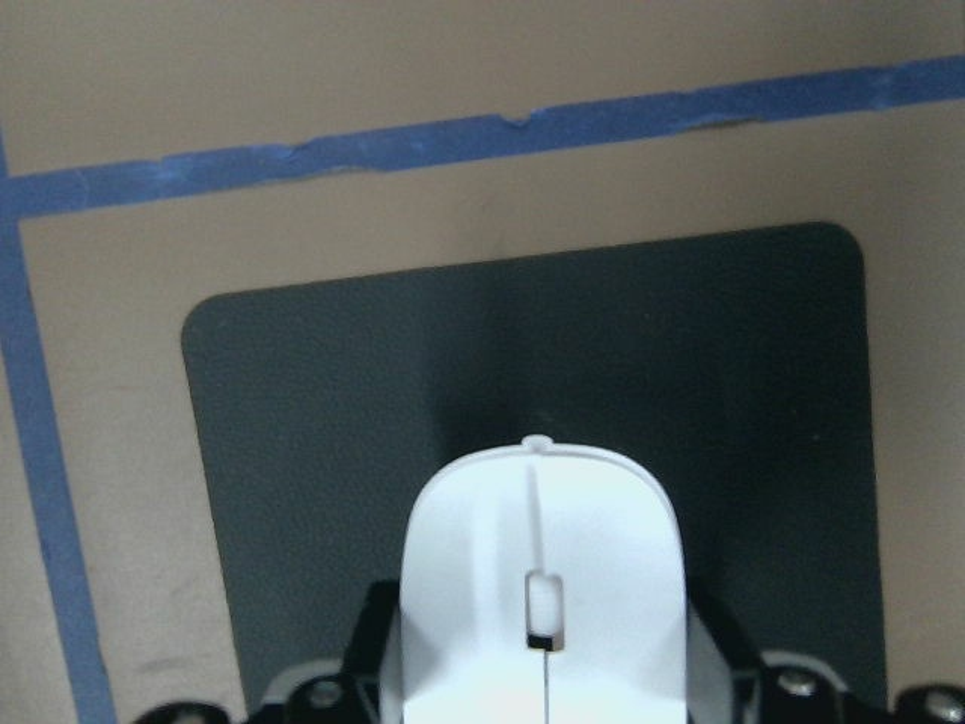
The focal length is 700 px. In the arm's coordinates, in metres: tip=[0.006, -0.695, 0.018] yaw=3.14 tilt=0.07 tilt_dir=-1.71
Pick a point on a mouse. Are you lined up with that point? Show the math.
Mouse: pixel (537, 589)
Where the gripper would land: (537, 614)
Offset right in the picture ≈ -0.001 m
Offset up in the picture ≈ 0.015 m
Picture right, in the arm's axes = (cos(yaw), sin(yaw)) = (cos(3.14), sin(3.14)) = (-1.000, 0.002)
Picture up, in the arm's axes = (-sin(yaw), cos(yaw)) = (-0.002, -1.000)
Move = offset right × picture right + offset up × picture up = -0.001 × (-1.000, 0.002) + 0.015 × (-0.002, -1.000) = (0.001, -0.015) m
Goal = tip + move = (0.006, -0.695) + (0.001, -0.015) = (0.007, -0.710) m
Length of the move = √(0.001² + (-0.015)²) = 0.015 m
Lined up (within 0.02 m)? 0.015 < 0.02, so yes
